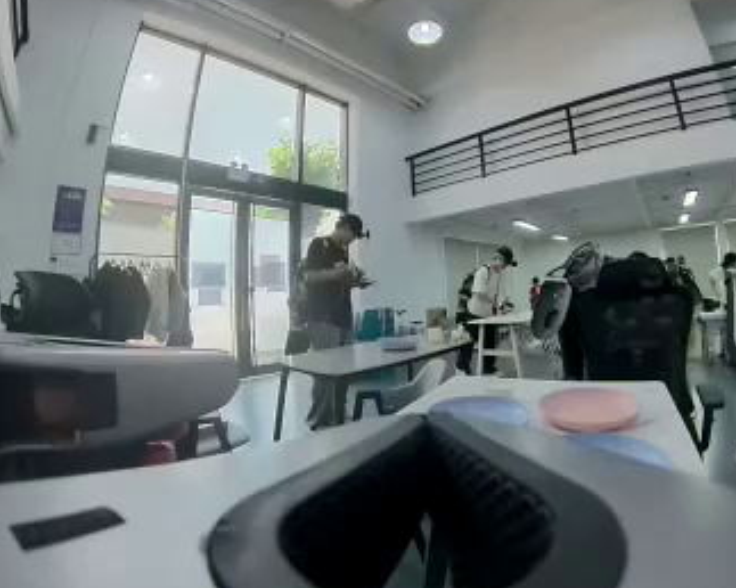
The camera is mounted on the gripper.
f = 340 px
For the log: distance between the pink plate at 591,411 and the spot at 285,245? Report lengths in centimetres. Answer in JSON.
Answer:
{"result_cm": 463}
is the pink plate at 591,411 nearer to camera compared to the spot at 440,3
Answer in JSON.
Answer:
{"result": true}
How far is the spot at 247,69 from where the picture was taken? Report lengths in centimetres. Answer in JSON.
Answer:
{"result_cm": 438}
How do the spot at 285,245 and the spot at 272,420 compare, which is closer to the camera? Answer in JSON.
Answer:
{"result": "spot at 272,420"}
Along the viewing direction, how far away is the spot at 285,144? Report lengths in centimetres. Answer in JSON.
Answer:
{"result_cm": 487}
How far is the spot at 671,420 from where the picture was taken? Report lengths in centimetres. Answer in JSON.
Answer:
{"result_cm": 57}
